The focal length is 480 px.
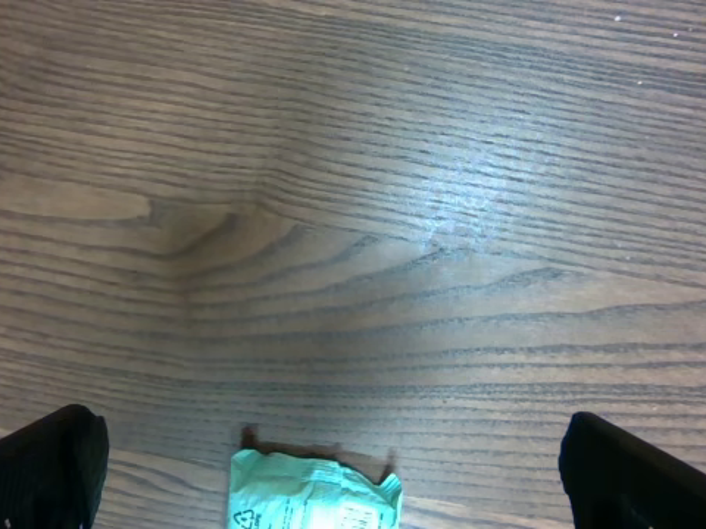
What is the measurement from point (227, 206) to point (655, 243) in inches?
7.49

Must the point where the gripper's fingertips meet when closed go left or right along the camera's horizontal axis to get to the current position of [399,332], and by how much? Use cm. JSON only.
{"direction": "right", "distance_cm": 2.7}

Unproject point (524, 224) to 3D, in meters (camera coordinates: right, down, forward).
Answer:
(0.075, -0.018, 0.215)

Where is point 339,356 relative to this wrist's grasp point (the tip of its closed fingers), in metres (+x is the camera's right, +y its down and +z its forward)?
(0.000, 0.008, 0.125)

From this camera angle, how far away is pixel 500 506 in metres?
0.23

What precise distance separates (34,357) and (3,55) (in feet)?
0.45

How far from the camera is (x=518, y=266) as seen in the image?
21.7 cm

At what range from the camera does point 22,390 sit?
21.9 cm

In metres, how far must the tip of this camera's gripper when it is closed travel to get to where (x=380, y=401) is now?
0.13

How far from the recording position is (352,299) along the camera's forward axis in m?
0.22

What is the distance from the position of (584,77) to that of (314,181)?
124 millimetres

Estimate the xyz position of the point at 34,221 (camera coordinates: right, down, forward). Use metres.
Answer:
(-0.146, -0.020, 0.210)

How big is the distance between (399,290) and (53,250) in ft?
0.52

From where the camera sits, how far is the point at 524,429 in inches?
8.89

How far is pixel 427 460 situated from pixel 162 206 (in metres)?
0.17

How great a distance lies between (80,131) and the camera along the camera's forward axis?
206mm

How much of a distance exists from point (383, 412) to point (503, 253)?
91 mm

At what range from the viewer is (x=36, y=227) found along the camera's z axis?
0.21 meters

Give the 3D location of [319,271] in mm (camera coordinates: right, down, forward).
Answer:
(-15, 3, 215)

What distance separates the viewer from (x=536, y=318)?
22.0 cm

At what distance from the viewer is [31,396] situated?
220 millimetres

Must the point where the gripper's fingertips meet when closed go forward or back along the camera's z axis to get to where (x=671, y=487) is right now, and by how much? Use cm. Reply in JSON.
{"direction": "back", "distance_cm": 2.6}
